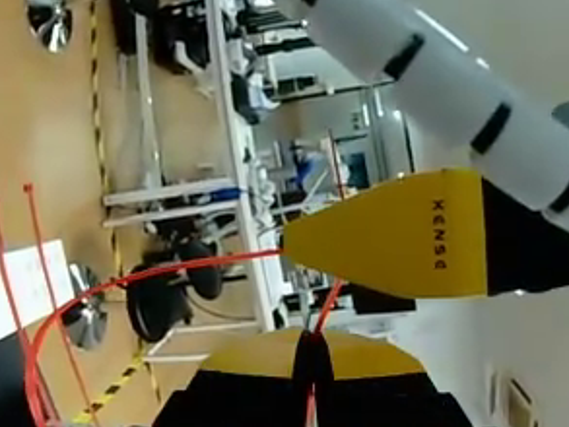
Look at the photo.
Prompt: Using depth, how far is the spot at pixel (232, 280) from the spot at pixel (418, 148) in m? Round it.
Response: about 3.6 m

Prompt: Let me check the distance from the spot at pixel (410, 181) to the spot at pixel (214, 218). Give it in m. Round it.
Response: about 3.0 m

Prompt: Which has the lower depth value, the spot at pixel (410, 181) or the spot at pixel (144, 14)?
Response: the spot at pixel (410, 181)

Prompt: Say how far the spot at pixel (144, 14) is from the spot at pixel (496, 323). Give it in m. Round it.
Response: about 4.2 m

